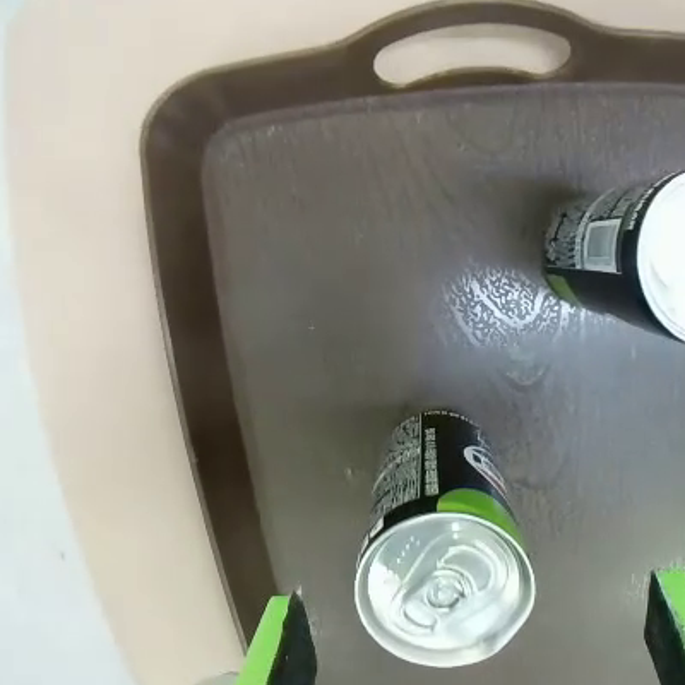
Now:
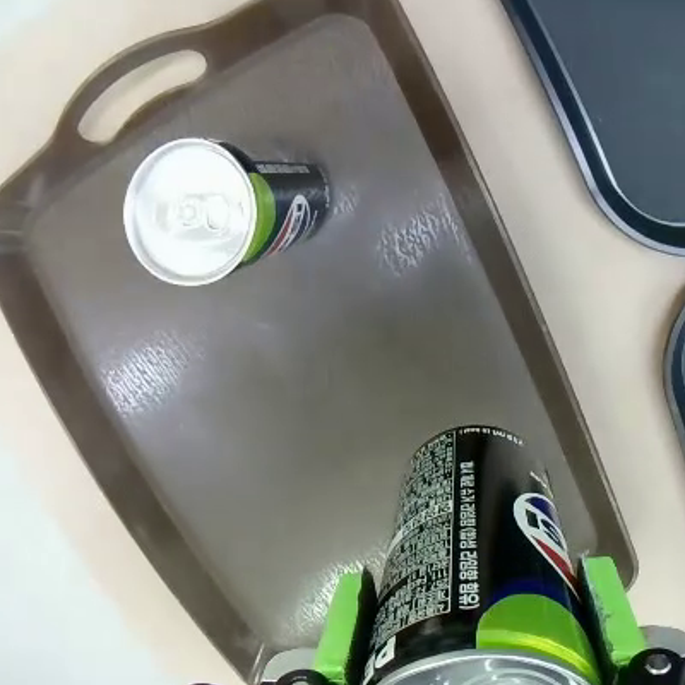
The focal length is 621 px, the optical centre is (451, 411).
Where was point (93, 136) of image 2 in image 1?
[383, 68]
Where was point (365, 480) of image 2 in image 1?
[542, 578]
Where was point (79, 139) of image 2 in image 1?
[369, 64]
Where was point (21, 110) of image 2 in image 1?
out of view
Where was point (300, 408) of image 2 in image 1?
[510, 484]
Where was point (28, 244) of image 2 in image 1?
[214, 158]
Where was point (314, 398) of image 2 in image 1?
[530, 477]
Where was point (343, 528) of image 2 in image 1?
hidden
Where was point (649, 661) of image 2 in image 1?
on the gripper
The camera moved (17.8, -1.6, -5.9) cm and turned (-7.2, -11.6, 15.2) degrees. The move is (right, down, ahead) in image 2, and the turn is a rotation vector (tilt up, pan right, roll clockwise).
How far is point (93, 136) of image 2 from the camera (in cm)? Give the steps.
Match in image 1: (383, 68)
Lens distortion: too large to triangulate
Depth by eye ≈ 28.9 cm
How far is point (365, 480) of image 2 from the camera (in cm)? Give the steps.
Match in image 1: (542, 578)
Lens distortion: small
Corrected for the turn = (542, 578) rotated by (7.2, 11.6, -15.2) degrees = (704, 457)
Parallax in x = 704 - 365 = 339 px
Pixels from centre = 704 - 451 = 253 px
Depth = (focal length * move right - pixels from centre * move ahead) / parallax = (621 * 17.8 - 253 * (-5.9)) / 339 = (11053.8 - (-1492.7)) / 339 = 12546.5 / 339 = 37.0 cm
